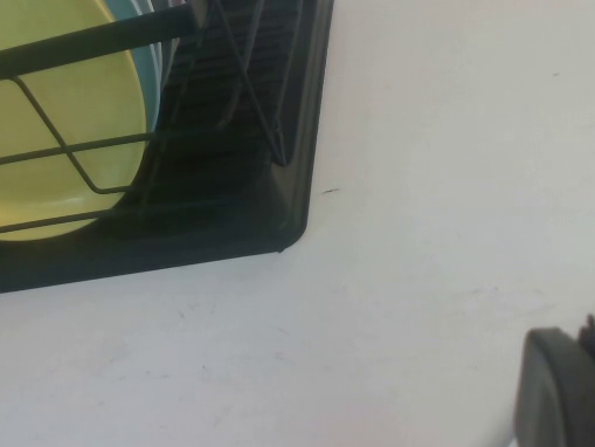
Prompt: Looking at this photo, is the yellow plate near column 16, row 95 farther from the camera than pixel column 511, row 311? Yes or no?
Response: yes

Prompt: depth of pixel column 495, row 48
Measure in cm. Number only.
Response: 42.8

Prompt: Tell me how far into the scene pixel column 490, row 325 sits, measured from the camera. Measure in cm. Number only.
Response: 28.4

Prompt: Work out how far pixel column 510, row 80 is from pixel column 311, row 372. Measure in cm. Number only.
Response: 21.5

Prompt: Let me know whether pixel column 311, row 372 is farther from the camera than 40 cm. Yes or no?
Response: no

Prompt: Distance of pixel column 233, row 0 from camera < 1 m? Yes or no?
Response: yes

